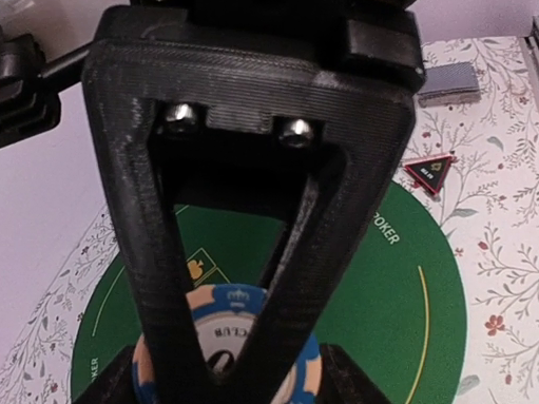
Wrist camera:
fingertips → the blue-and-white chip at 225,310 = 3 cm
